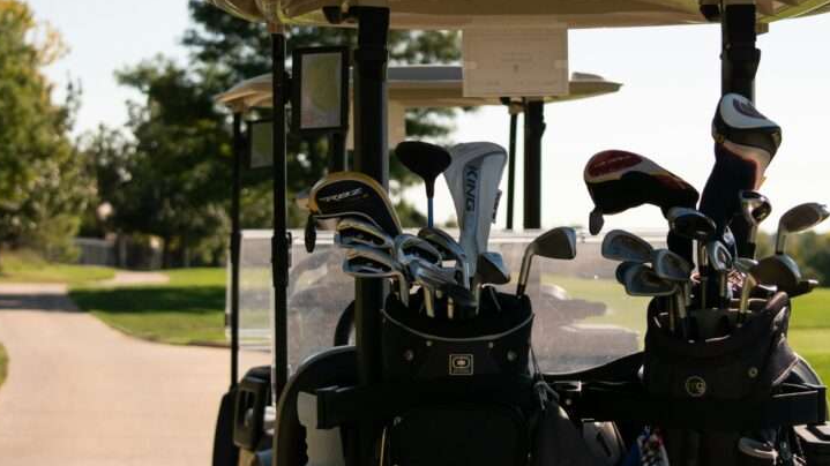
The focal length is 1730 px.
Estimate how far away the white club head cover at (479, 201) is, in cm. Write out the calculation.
Edge pixels: (490, 141), (466, 277)
Real size: about 30.0 cm
Apparent size = sqrt((490 - 466)^2 + (277 - 141)^2) = 138 px
Depth = focal length * real size / apparent size = 1730 * 30.0 / 138 = 376.1 cm
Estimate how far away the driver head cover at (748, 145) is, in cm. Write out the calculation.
Edge pixels: (719, 99), (772, 162)
Real size: about 17.8 cm
Apparent size = sqrt((772 - 719)^2 + (162 - 99)^2) = 82 px
Depth = focal length * real size / apparent size = 1730 * 17.8 / 82 = 375.5 cm
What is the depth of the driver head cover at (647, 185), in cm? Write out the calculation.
Edge pixels: (588, 194), (699, 194)
Real size: about 24.3 cm
Apparent size = 699 - 588 = 111 px
Depth = focal length * real size / apparent size = 1730 * 24.3 / 111 = 378.7 cm
